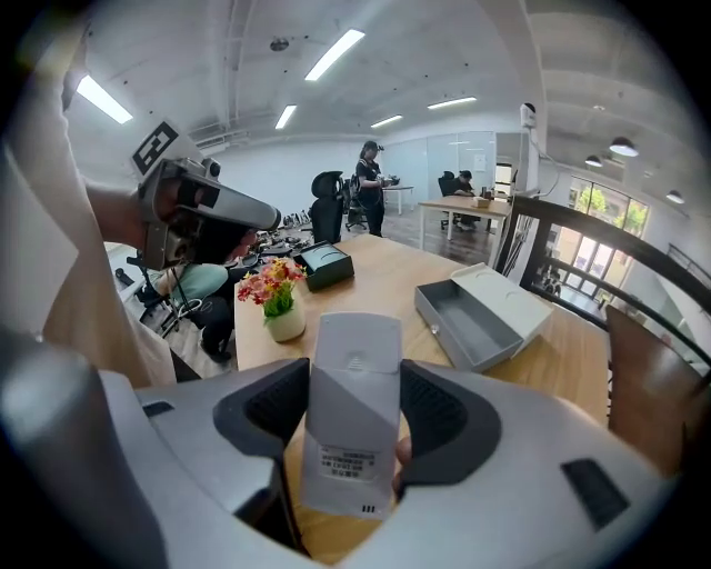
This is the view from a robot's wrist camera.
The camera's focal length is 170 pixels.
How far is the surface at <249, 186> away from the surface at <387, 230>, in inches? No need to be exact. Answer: 168 inches
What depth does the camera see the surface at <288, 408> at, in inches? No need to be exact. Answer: 3 inches
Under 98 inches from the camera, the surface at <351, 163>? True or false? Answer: False
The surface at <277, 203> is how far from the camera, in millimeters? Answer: 4764 millimeters
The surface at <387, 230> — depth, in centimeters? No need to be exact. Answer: 348 centimeters
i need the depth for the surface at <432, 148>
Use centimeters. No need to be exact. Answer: 409 centimeters
